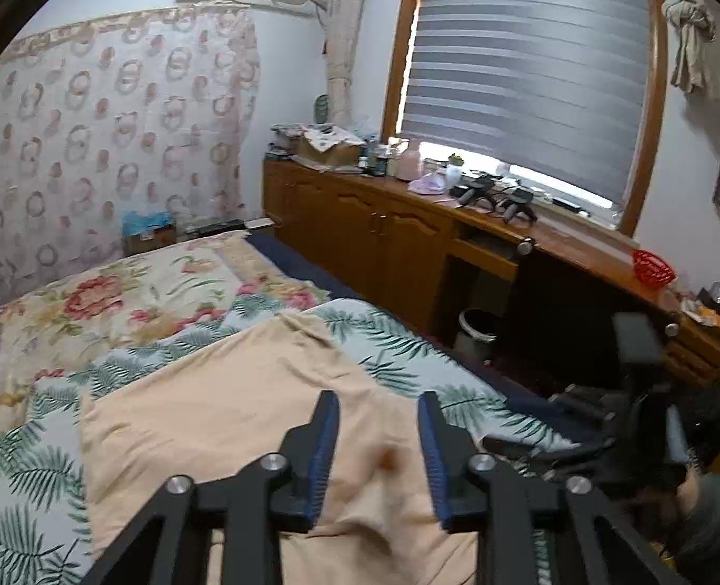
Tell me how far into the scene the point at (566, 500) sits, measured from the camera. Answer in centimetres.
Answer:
5.6cm.
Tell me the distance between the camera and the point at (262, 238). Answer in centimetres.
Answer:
143.6cm.
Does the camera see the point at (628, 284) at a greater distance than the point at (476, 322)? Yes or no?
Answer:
No.
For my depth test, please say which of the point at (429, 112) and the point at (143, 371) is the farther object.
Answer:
The point at (429, 112).
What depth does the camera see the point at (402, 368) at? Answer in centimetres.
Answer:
38.6cm.
